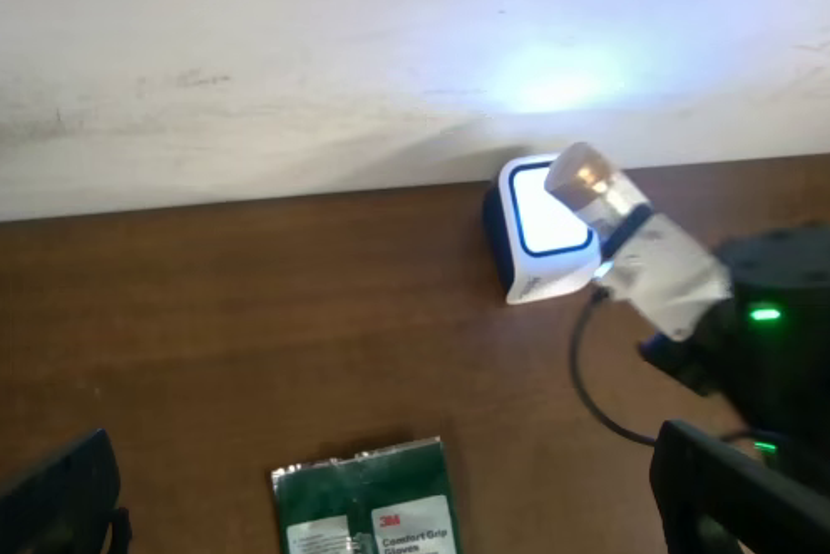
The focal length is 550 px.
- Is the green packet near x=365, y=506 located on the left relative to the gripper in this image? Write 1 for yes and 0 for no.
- 1
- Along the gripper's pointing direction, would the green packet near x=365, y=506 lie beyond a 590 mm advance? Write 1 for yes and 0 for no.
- 0
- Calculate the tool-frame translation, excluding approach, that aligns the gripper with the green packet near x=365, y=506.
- 20 mm left; 296 mm down
